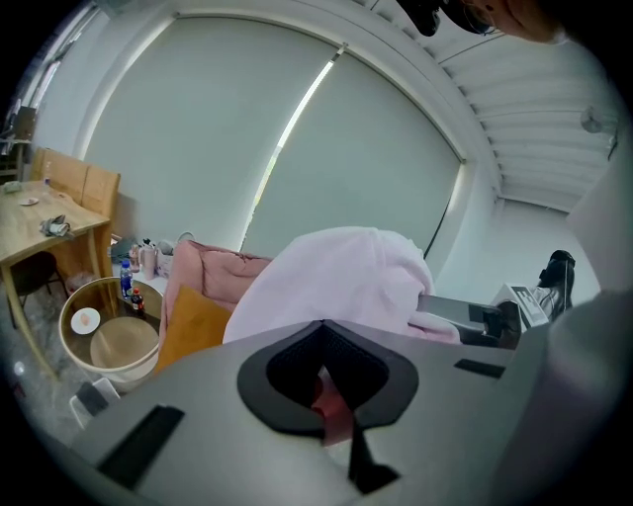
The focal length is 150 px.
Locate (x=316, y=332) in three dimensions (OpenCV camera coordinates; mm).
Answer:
(-1, 55, 94)

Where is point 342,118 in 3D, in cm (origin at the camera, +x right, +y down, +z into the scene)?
(16.8, -90.8, 80.5)

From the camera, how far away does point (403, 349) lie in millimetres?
62

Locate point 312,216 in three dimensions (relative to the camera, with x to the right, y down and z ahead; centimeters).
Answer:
(-3.9, -23.0, 97.1)

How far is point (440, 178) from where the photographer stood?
1.20 metres

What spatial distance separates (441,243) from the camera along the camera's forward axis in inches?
54.19

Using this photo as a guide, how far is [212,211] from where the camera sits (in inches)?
31.83

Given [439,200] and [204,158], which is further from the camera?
[439,200]

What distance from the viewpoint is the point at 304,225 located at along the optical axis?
974 millimetres

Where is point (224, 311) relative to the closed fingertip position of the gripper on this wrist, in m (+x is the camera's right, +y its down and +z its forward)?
(-0.353, 0.169, 0.364)

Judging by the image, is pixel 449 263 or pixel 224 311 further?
pixel 449 263

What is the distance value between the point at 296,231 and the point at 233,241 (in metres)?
0.42

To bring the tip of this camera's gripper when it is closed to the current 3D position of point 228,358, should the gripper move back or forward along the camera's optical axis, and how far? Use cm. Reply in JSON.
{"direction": "back", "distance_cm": 5.5}

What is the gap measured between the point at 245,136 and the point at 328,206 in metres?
0.69

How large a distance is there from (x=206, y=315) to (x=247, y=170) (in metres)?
0.81

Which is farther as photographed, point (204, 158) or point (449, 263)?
point (449, 263)

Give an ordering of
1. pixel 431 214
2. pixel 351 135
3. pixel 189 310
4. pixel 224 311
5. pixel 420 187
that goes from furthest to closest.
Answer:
1. pixel 431 214
2. pixel 420 187
3. pixel 351 135
4. pixel 224 311
5. pixel 189 310

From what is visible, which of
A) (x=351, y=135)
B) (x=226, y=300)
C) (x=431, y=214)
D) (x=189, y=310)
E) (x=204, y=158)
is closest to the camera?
(x=189, y=310)

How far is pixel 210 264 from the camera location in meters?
0.56

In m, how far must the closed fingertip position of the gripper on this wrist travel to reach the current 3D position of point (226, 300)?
0.68

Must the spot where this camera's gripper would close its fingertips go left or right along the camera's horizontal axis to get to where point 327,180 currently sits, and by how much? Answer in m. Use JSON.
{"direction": "right", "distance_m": 0.057}

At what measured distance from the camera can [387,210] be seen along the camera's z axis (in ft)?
3.70

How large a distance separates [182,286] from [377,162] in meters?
1.34

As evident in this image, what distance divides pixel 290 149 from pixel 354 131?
1.563 ft

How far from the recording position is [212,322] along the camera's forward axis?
1.253ft

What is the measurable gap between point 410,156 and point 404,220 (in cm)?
57.4

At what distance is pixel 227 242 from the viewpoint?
0.89 m
